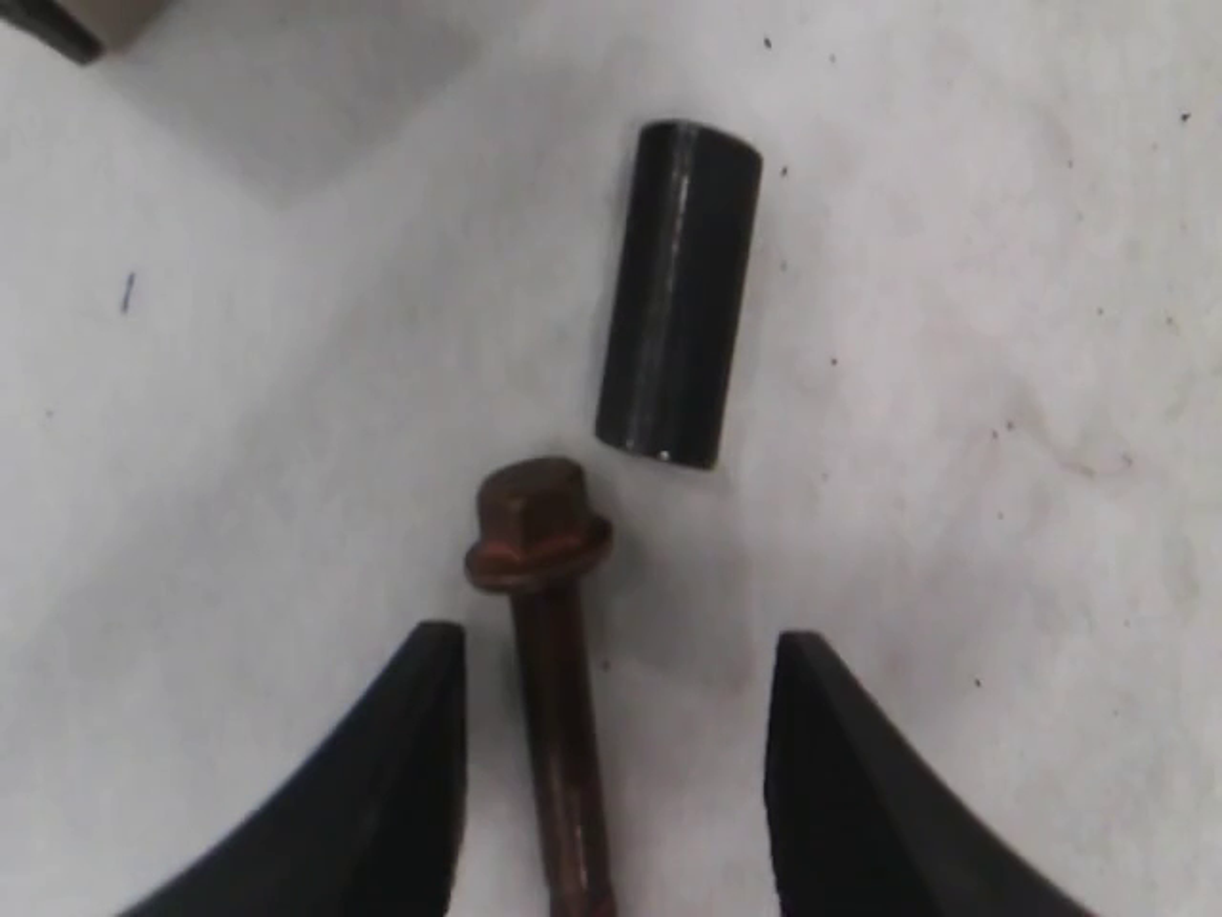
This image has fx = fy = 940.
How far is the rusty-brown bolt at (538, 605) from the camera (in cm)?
12.5
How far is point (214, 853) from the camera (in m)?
0.076
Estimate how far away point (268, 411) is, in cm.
11.7
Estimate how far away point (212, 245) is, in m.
0.113
